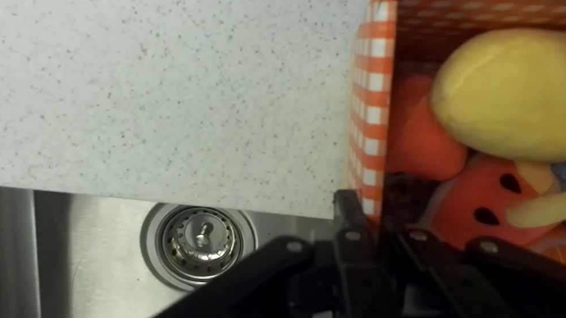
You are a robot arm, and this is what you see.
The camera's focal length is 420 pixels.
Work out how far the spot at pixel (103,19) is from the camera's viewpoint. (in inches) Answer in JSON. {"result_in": 9.0}
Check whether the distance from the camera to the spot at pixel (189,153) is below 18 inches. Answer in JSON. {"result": true}
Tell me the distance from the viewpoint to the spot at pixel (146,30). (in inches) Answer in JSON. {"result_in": 9.1}
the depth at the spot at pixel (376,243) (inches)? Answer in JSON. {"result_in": 5.3}
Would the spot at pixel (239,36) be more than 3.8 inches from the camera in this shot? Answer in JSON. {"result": true}
